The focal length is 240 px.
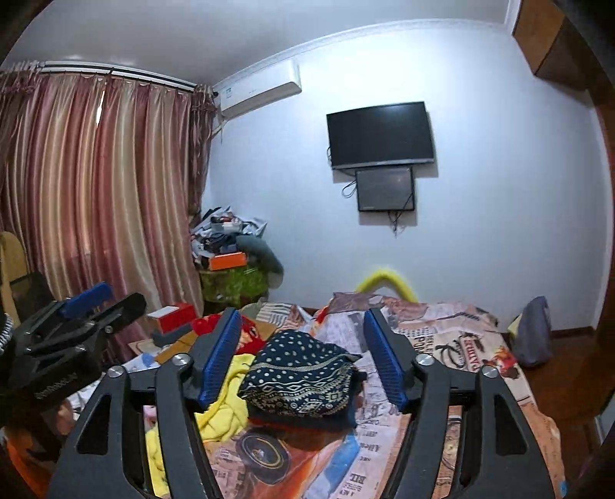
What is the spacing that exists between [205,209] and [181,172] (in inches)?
20.17

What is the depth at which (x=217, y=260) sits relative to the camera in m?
1.73

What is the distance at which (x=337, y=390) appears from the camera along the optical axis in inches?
16.05

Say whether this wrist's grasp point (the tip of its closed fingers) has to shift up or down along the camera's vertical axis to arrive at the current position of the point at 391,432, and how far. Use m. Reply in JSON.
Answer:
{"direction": "down", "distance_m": 0.327}

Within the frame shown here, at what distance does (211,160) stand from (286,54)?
137.1cm

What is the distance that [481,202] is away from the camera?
1.25 metres

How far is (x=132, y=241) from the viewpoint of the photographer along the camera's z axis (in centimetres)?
153.0

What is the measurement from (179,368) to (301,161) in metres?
1.94

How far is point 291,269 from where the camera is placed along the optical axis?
2083 millimetres

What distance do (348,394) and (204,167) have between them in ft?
7.95

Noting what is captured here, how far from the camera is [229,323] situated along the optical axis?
0.10 metres

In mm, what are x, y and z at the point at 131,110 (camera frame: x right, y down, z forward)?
(-1407, -1192, 1321)

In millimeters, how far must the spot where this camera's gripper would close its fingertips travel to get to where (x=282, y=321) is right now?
1176

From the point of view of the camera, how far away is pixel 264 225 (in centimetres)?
211.8

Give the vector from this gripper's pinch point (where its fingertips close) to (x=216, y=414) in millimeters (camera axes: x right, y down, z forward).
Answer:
(-201, 343, 315)

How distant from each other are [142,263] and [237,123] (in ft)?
5.25

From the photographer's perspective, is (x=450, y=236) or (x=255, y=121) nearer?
(x=450, y=236)

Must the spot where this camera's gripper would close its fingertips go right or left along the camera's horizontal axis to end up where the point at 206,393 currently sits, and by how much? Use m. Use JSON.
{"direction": "left", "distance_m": 0.033}

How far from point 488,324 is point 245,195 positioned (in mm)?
2130

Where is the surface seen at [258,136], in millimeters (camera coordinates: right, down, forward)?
(-396, -1091, 1991)

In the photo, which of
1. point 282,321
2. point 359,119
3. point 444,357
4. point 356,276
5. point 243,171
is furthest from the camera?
point 243,171

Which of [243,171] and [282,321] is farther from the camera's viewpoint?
[243,171]

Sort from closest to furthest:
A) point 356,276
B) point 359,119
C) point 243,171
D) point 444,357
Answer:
point 444,357, point 359,119, point 356,276, point 243,171

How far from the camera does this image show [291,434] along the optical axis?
40.8 cm

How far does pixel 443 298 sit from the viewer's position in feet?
4.90

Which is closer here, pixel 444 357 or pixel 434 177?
pixel 444 357

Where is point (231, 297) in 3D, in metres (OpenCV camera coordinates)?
(-0.558, 0.349, 1.832)
